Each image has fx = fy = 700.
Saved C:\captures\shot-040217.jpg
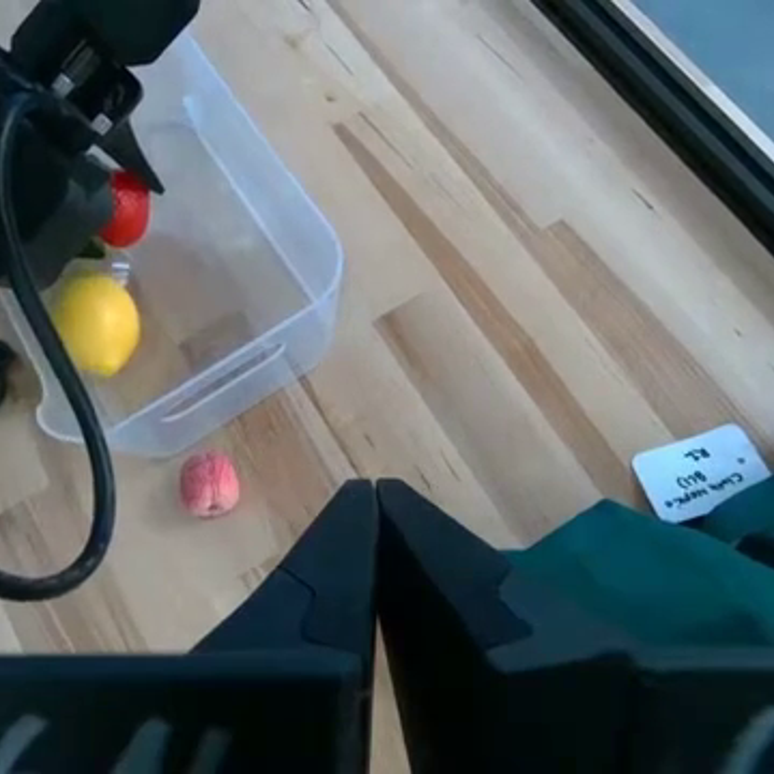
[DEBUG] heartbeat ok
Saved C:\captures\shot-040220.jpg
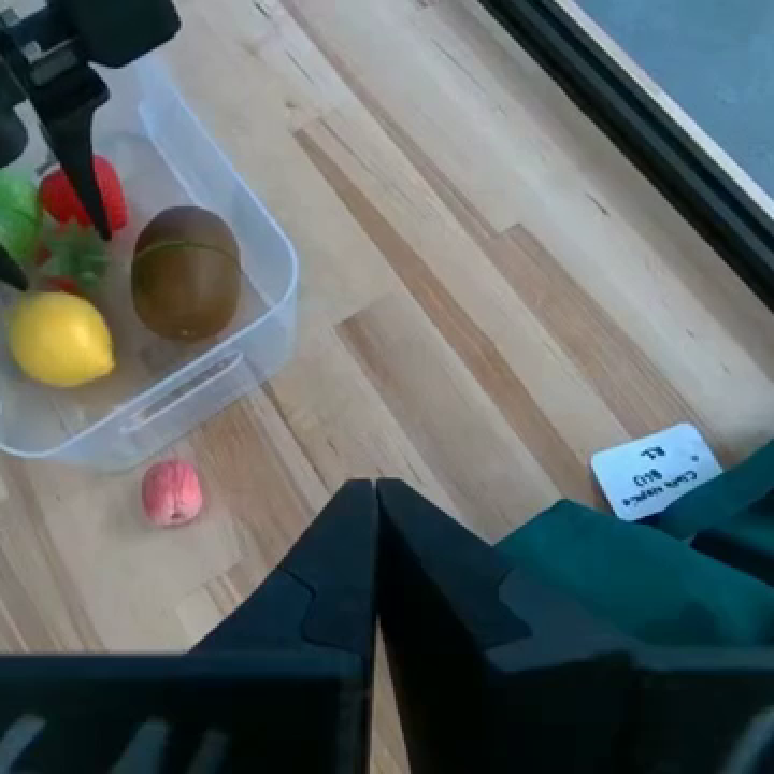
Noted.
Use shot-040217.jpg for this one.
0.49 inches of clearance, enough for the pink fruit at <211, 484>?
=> No.
